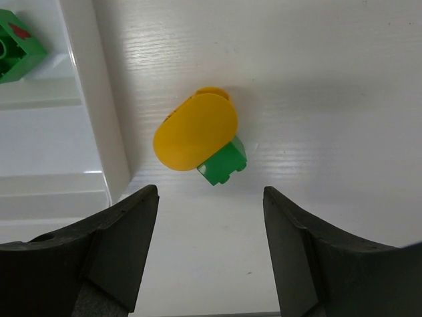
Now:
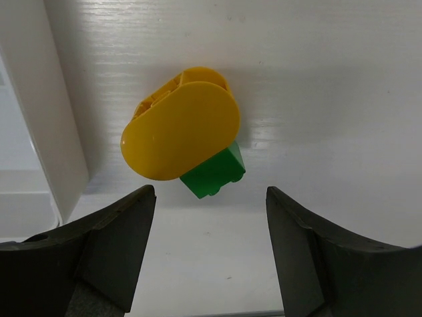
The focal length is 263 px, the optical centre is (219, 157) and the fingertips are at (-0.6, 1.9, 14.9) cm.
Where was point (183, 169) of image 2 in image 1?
[198, 161]
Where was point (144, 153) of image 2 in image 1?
[169, 149]
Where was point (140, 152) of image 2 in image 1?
[166, 148]
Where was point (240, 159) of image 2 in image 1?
[242, 151]
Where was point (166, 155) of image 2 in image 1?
[184, 150]
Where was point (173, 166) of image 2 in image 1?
[190, 158]
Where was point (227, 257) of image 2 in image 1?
[245, 250]
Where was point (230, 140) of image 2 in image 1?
[232, 135]
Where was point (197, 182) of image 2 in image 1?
[210, 171]
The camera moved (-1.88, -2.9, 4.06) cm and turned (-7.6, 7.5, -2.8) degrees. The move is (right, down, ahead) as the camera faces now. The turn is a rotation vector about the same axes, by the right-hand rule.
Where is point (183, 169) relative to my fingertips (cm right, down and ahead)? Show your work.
Match in image 1: (198, 161)
Lens distortion: small
Corrected for the turn = (198, 161) rotated by (7.6, -7.5, 2.8) degrees = (163, 124)
Shift in y = 124 - 169 = -45 px
Pixels from centre = 124 - 157 = -33 px
Depth = (focal length * move down - pixels from centre * move ahead) / shift = (263 * (-2.9) - (-33) * 4.06) / (-45) = (-762.7 - (-133.98)) / (-45) = -628.72 / (-45) = 14.0 cm
Right of the camera = (x - centre x) * depth / focal length = (183 - 219) * 14.0 / 263 = -1.9 cm
Down from the camera = (y - centre y) * depth / focal length = (169 - 157) * 14.0 / 263 = 0.6 cm
From the fingertips = (right, down, depth) - fingertips = (-1.9, 0.6, 14.0) - (-0.6, 1.9, 14.9) = (-1.3, -1.3, -0.9) cm
Would the fingertips close on that exact spot? maybe
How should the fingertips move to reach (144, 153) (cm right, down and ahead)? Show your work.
Match in image 1: (169, 149)
Lens distortion: small
Corrected for the turn = (169, 149) rotated by (7.6, -7.5, 2.8) degrees = (133, 109)
Shift in y = 109 - 153 = -44 px
Pixels from centre = 109 - 157 = -48 px
Depth = (focal length * move down - pixels from centre * move ahead) / shift = (263 * (-2.9) - (-48) * 4.06) / (-44) = (-762.7 - (-194.88)) / (-44) = -567.82 / (-44) = 12.9 cm
Right of the camera = (x - centre x) * depth / focal length = (144 - 219) * 12.9 / 263 = -3.7 cm
Down from the camera = (y - centre y) * depth / focal length = (153 - 157) * 12.9 / 263 = -0.2 cm
From the fingertips = (right, down, depth) - fingertips = (-3.7, -0.2, 12.9) - (-0.6, 1.9, 14.9) = (-3.1, -2.1, -2.0) cm
Would the fingertips close on that exact spot? no
